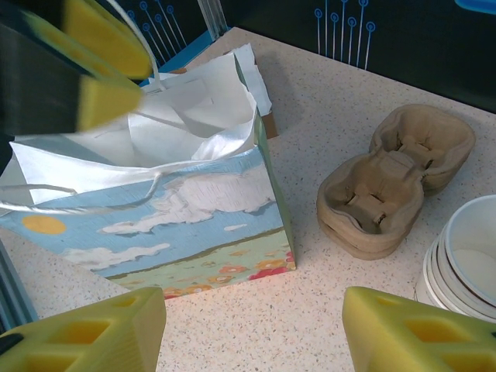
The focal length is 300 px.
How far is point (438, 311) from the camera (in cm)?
7.2
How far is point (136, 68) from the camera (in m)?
0.218
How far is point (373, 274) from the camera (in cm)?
39.0
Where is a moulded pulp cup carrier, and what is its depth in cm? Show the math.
Pixel: (387, 186)
Edge pixels: (337, 242), (443, 110)
Apparent size = √((443 - 337)² + (242 - 110)²) = 169 px
Actual size ≈ 22.3 cm
Distance from the camera = focal length · actual size / apparent size = 300 · 22.3 / 169 = 39.6 cm
